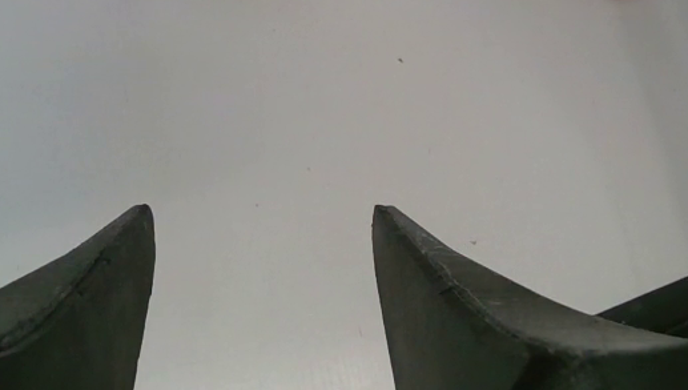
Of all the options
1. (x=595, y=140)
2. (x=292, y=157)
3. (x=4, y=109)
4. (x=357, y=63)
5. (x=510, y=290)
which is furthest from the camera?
(x=595, y=140)

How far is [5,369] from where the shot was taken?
0.06 meters

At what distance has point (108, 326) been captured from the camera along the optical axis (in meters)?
0.10

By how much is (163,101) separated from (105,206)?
62 mm

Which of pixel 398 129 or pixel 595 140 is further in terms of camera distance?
pixel 595 140

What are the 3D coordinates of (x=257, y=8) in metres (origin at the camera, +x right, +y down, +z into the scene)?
(-0.050, -0.107, 0.320)

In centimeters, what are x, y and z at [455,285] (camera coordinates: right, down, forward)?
(1.7, 1.4, 9.5)

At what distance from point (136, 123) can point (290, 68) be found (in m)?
0.10

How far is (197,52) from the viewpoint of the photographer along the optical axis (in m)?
0.30

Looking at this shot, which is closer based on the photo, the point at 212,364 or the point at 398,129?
the point at 212,364

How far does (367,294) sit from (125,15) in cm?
20.2

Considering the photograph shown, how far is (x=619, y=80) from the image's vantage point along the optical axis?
0.45 m

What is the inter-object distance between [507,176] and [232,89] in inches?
7.54

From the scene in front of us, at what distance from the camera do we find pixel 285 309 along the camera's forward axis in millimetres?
308

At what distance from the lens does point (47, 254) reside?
255 mm

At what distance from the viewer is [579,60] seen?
436mm

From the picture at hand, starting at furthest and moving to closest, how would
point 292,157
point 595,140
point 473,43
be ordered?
point 595,140
point 473,43
point 292,157

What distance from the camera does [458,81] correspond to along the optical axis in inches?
15.02

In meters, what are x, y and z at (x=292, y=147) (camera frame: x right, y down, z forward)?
(-0.030, -0.027, 0.321)

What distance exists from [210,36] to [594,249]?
0.966 feet

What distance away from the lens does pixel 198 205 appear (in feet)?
0.96

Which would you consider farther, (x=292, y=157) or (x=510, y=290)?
(x=292, y=157)
